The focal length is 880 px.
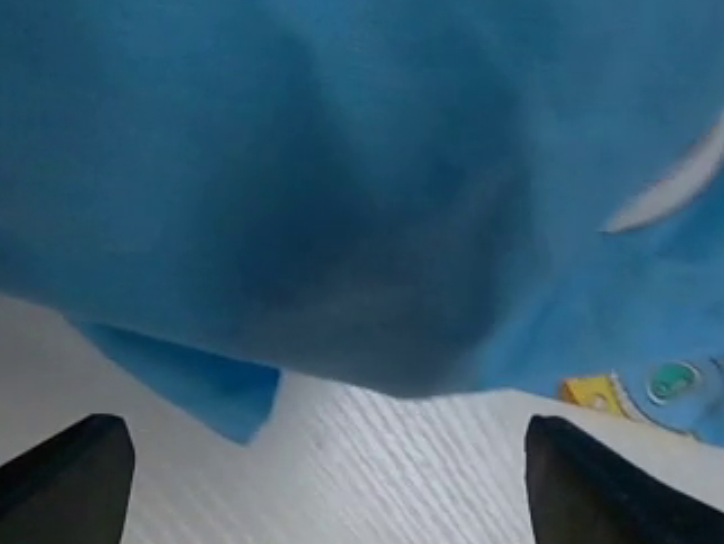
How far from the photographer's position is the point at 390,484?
0.19 metres

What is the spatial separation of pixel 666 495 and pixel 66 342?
11.3 cm

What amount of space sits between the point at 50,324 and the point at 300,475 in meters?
0.06

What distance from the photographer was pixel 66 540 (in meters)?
0.12

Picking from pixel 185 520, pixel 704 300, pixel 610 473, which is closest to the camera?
pixel 610 473

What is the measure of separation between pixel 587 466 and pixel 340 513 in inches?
3.42

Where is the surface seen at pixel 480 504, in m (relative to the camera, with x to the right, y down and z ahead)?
(0.027, 0.054, 0.200)

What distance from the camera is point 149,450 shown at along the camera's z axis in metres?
0.17

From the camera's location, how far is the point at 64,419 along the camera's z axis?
167 mm

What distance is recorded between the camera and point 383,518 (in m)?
0.19

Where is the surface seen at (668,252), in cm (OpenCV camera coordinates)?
(5.0, -0.3, 14.4)

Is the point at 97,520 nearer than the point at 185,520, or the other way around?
the point at 97,520

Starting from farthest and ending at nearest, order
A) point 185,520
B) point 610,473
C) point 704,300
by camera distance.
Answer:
point 185,520, point 704,300, point 610,473

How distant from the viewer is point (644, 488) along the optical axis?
104 mm

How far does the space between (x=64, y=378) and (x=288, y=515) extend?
0.06 m

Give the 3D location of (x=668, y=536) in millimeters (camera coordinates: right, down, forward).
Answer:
(32, 27, 89)

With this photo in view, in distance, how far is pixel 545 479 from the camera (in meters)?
0.13

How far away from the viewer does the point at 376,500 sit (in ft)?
0.63

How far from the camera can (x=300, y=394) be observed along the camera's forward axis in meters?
0.18

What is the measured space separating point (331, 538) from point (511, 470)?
0.148ft

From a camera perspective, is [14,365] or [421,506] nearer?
[14,365]
